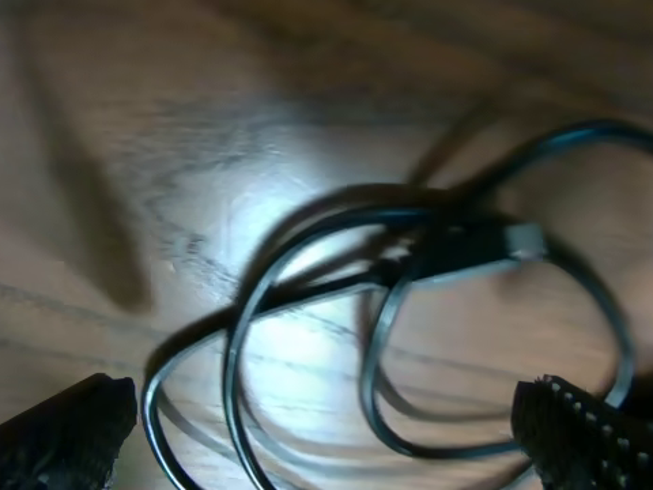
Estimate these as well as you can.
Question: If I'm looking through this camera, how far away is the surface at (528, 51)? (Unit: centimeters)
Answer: 8.0 cm

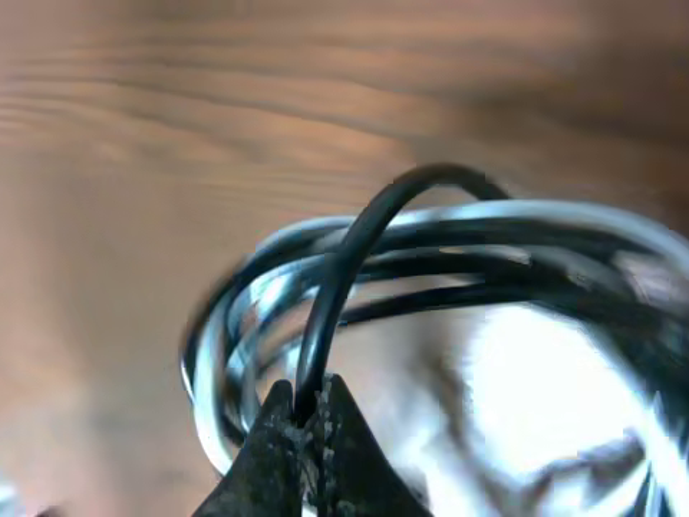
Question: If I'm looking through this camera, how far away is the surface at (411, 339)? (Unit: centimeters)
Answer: 15.7 cm

